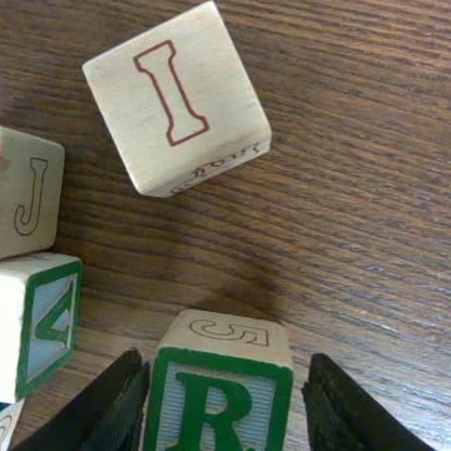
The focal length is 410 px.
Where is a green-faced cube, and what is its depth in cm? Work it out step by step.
Pixel: (222, 377)
Endpoints: (153, 378), (290, 395)
Span in the image = sqrt((290 - 153)^2 + (395 - 378)^2) = 138 px
Physical span: about 2.9 cm
Distance = focal length * physical span / span in the image = 410 * 2.9 / 138 = 8.6 cm
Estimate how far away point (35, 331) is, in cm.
9.5
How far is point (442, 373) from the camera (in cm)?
11.2
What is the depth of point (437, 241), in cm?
11.1
